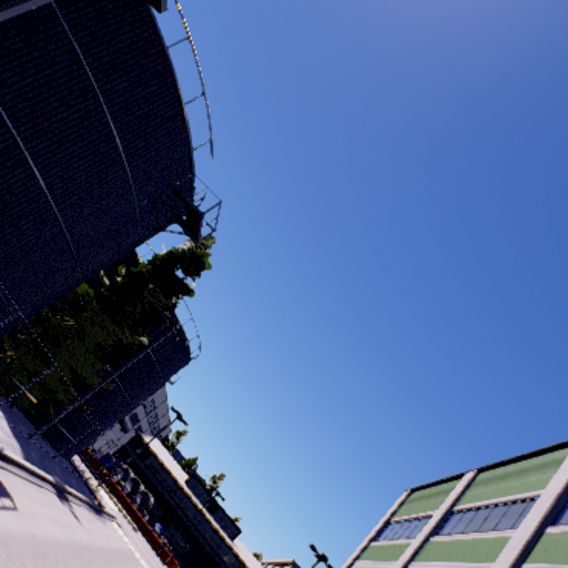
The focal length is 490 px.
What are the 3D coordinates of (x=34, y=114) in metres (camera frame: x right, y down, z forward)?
(-7.94, -5.36, 14.90)

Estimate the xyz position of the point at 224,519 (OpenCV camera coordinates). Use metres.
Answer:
(-8.99, 34.35, 70.34)

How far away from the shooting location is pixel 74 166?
53.9 feet

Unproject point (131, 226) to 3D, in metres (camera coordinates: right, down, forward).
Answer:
(-6.45, -2.40, 19.94)

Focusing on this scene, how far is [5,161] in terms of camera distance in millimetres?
14720

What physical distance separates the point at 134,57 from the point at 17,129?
15.5ft

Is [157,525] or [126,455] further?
[126,455]

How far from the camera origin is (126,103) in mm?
16936

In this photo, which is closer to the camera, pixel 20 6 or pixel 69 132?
pixel 20 6

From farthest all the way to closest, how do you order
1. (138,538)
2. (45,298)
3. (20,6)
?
(138,538) → (45,298) → (20,6)

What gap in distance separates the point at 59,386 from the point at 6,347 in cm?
366

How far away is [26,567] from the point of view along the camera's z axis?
9.80 m

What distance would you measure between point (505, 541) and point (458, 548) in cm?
296

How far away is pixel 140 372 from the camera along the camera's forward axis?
35.7 metres

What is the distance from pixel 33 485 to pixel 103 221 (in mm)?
10157

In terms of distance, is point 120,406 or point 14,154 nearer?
point 14,154

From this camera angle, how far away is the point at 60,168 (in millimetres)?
16061

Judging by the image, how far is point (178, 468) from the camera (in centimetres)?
7773

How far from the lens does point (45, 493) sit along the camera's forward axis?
18.0m

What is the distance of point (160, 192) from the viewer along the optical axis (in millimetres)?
20400

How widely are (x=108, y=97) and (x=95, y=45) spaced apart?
1603 mm

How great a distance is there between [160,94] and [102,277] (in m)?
16.4

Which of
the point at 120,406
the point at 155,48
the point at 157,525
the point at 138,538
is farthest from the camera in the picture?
the point at 157,525
